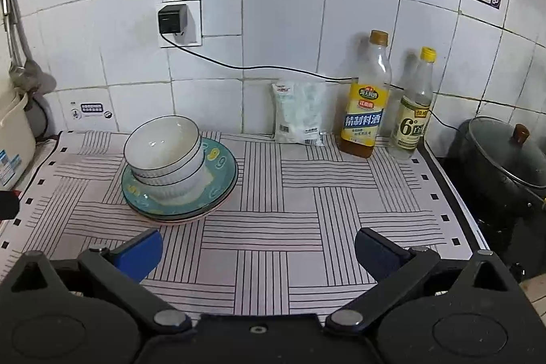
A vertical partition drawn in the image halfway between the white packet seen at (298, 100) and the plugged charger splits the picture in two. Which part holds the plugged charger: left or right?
left

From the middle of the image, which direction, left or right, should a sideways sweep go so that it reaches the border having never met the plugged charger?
right

